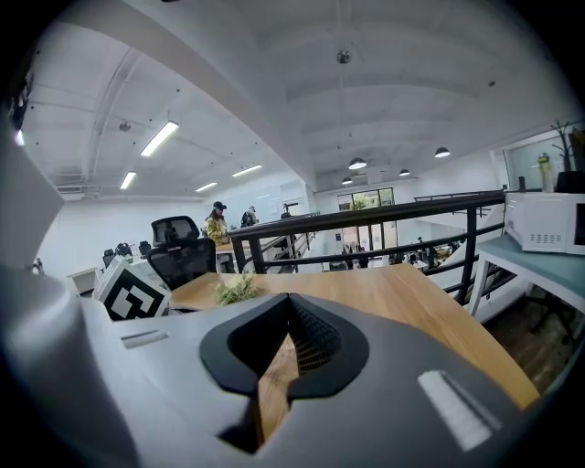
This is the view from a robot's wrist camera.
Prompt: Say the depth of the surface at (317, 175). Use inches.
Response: Its depth is about 252.6 inches.

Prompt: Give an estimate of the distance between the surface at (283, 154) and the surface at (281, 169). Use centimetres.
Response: Around 297.9 centimetres, point to point.

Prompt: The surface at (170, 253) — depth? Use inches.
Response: Maybe 29.8 inches.

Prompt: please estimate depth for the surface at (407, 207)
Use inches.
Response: It's roughly 22.7 inches from the lens.

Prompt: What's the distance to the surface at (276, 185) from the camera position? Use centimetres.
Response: Its depth is about 535.3 centimetres.

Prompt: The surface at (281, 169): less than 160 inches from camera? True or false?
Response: false

